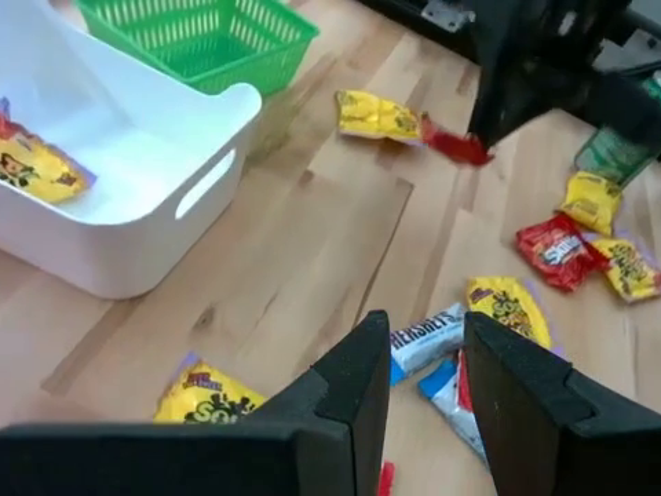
the red packet seen at <554, 247> span across = 63 millimetres
depth reading for the red packet seen at <554, 247> = 395 millimetres
the red packet seen at <554, 247> distance from the yellow packet seen at <591, 205> = 88 millimetres
